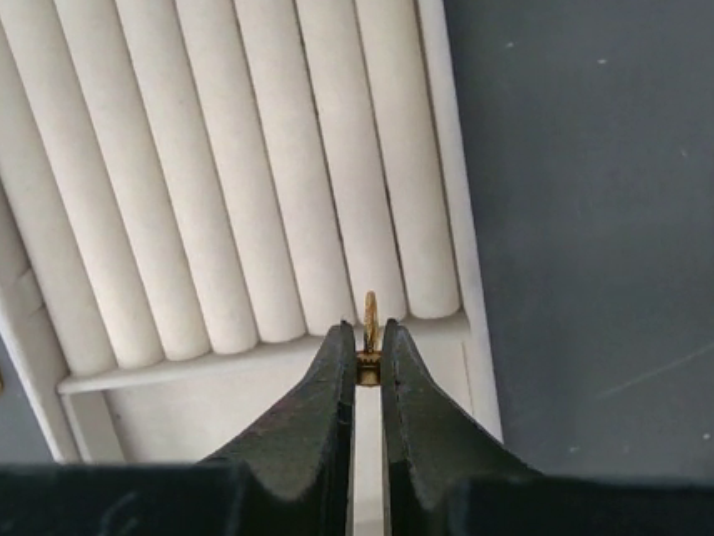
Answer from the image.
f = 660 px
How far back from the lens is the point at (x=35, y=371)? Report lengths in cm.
19.3 cm
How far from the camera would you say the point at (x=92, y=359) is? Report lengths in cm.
20.2 cm
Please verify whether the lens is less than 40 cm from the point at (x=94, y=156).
yep
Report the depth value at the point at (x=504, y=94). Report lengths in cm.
18.8 cm
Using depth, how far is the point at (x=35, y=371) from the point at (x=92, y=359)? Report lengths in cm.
1.6 cm
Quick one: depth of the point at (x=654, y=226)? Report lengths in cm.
20.1 cm
